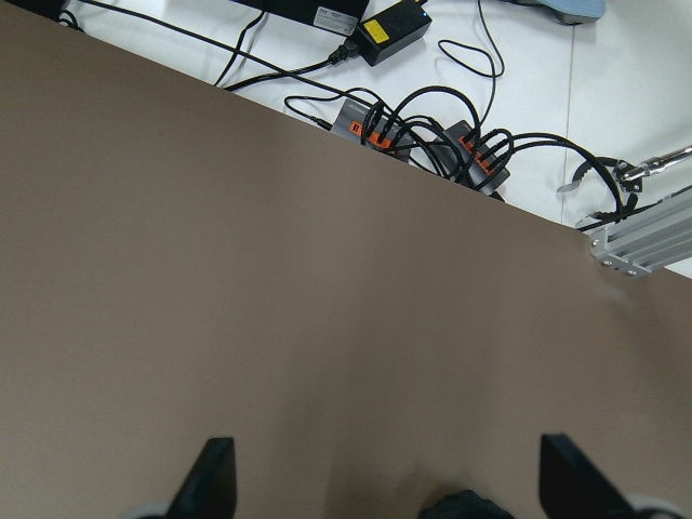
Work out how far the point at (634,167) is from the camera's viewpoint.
747 mm
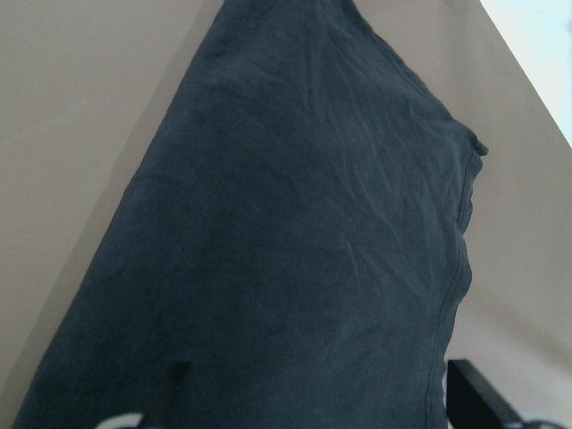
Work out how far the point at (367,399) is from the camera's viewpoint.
321 mm
